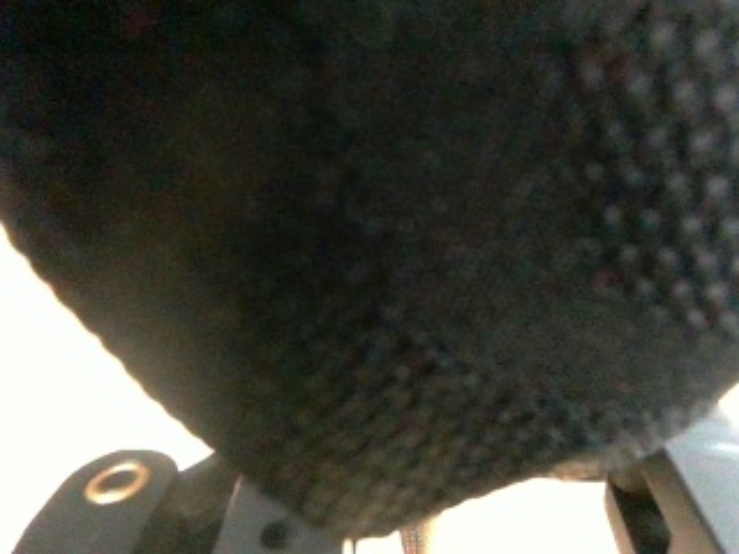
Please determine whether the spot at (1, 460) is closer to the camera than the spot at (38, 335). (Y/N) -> Y
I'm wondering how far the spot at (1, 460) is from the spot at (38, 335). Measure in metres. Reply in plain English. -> Straight line: 0.090 m.
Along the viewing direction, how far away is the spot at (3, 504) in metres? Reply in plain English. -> Roughly 0.251 m.
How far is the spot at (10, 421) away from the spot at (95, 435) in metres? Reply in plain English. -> About 0.041 m apart.
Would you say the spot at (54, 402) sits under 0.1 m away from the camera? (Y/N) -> N
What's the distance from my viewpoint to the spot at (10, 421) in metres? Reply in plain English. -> Looks like 0.284 m.
